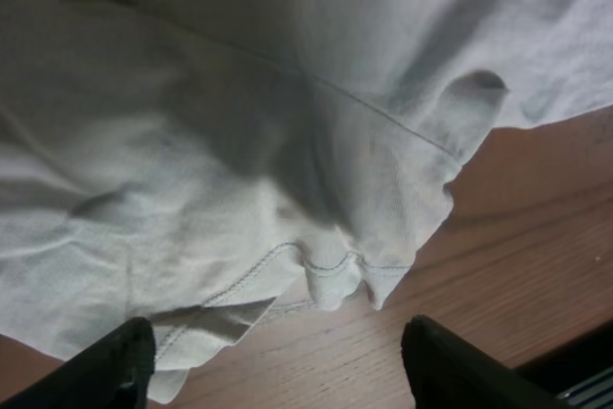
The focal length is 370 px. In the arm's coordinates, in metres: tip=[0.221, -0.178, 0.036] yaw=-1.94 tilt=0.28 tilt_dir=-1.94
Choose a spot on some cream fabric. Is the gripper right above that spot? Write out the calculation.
Cream fabric: at (184, 151)
Where the gripper would land: (240, 240)
Error right in the picture ≈ -0.017 m
Error up in the picture ≈ 0.035 m
Picture right, in the arm's axes = (cos(yaw), sin(yaw)) = (cos(-1.94), sin(-1.94)) = (-0.361, -0.933)
Picture up, in the arm's axes = (-sin(yaw), cos(yaw)) = (0.933, -0.361)
Move = error right × picture right + error up × picture up = -0.017 × (-0.361, -0.933) + 0.035 × (0.933, -0.361) = (0.039, 0.003) m
New position = tip + move = (0.221, -0.178) + (0.039, 0.003) = (0.260, -0.175) m
Distance to move = √(0.039² + 0.003²) = 0.039 m
Lined up (within 0.02 m)? 0.039 ≥ 0.02, so no
